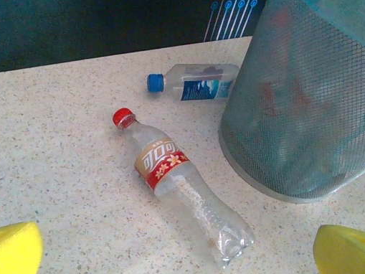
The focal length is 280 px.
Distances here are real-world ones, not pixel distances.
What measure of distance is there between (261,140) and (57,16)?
0.37 m

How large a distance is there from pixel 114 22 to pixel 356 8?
0.39 m

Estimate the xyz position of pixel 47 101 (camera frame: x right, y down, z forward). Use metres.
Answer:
(-0.213, -0.056, 0.432)

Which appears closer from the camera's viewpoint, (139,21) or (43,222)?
(43,222)

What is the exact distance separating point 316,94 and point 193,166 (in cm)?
15.8

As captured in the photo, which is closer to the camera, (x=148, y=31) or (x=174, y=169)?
(x=174, y=169)

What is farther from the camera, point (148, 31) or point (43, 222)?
point (148, 31)

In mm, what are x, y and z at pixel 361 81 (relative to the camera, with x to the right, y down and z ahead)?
(157, -49, 248)

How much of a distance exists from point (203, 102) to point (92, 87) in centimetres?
19.8

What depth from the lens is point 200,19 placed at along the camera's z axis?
1.929 ft

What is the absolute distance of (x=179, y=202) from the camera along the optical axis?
335 mm

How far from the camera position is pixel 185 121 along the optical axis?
1.544 ft

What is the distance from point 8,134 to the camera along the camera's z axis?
14.93 inches

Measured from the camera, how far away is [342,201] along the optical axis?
0.43m

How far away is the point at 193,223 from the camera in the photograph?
1.086ft

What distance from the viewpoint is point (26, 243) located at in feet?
0.28

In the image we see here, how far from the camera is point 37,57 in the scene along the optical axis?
463mm
